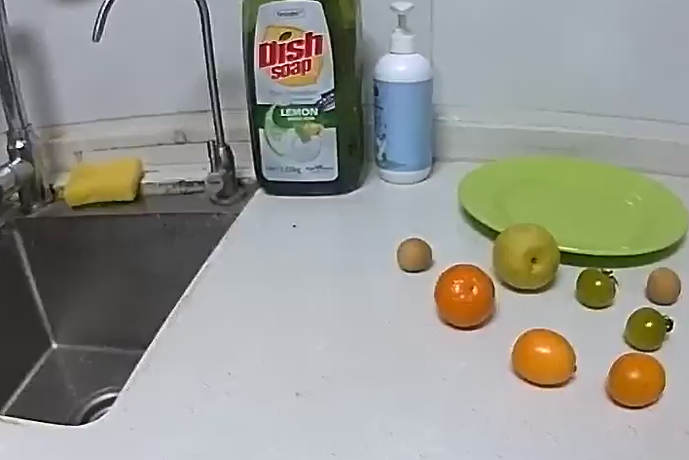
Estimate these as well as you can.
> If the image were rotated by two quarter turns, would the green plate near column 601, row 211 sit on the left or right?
left
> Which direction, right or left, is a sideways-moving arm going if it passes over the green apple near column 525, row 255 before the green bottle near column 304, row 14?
left
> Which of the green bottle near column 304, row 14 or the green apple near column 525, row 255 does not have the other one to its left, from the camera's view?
the green bottle
